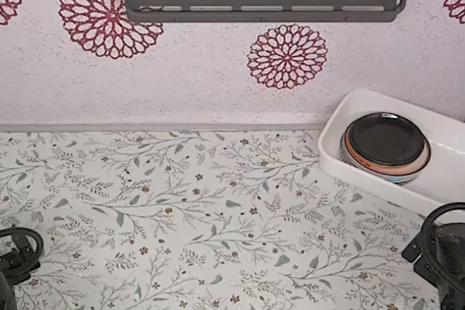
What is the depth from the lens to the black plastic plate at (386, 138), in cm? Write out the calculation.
Edges: (348, 129), (425, 146)
Actual span ≈ 15.8 cm
Span in pixels = sqrt((425 - 348)^2 + (146 - 129)^2) = 79 px
Focal length ≈ 540 px
Depth = focal length * actual span / span in pixels = 540 * 15.8 / 79 = 108.0 cm
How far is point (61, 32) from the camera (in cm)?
109.7
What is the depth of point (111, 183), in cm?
114.1
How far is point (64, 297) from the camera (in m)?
0.974
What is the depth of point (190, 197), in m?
1.119
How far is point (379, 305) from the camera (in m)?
0.965
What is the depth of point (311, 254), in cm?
103.2
